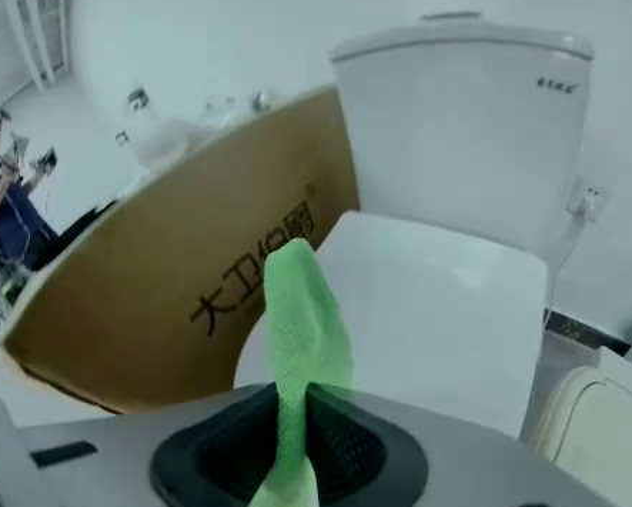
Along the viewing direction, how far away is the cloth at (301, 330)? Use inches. 4.1 inches.
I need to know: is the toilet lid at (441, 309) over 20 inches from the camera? No.
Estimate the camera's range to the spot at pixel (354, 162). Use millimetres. 398 millimetres.
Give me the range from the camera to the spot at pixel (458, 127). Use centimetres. 25.3 centimetres.
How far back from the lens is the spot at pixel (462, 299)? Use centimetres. 24.4 centimetres.
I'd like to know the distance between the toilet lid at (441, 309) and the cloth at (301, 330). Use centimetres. 22.1 centimetres.
